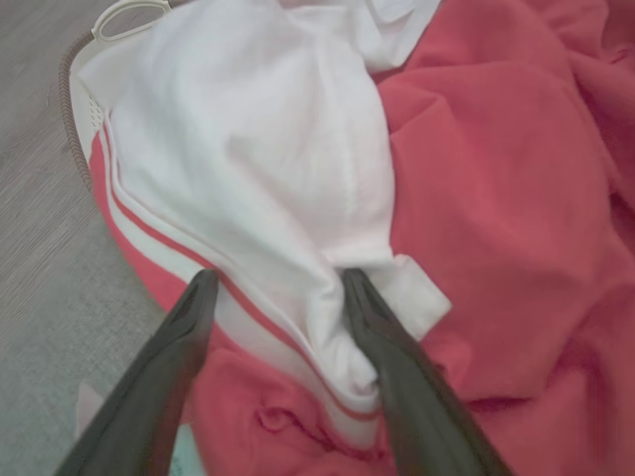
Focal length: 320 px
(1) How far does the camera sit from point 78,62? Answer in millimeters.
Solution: 435 millimeters
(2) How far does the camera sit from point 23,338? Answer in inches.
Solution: 17.4 inches
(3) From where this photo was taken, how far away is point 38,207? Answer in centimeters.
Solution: 51.2 centimeters
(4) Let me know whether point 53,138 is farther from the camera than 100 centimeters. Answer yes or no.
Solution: no
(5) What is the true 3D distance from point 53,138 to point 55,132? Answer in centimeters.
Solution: 1.3 centimeters
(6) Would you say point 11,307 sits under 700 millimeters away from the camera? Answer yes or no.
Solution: yes
